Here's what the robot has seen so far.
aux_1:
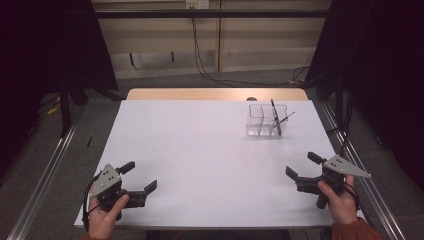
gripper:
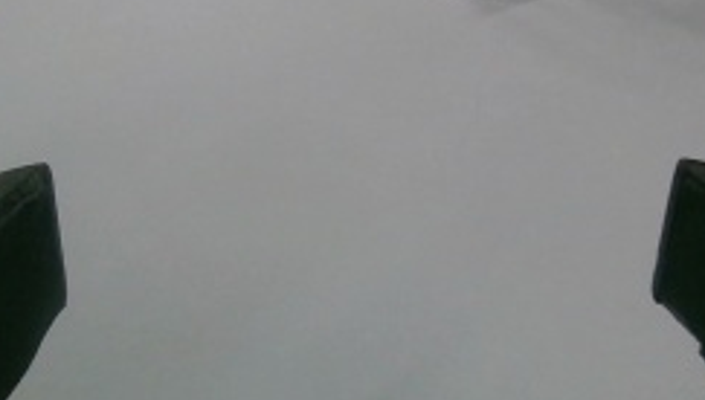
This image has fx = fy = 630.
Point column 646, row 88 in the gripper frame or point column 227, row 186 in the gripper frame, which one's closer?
Point column 227, row 186 in the gripper frame
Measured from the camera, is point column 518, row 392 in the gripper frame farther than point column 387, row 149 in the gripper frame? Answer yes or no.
No
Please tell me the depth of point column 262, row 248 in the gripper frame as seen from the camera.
Roughly 0.232 m
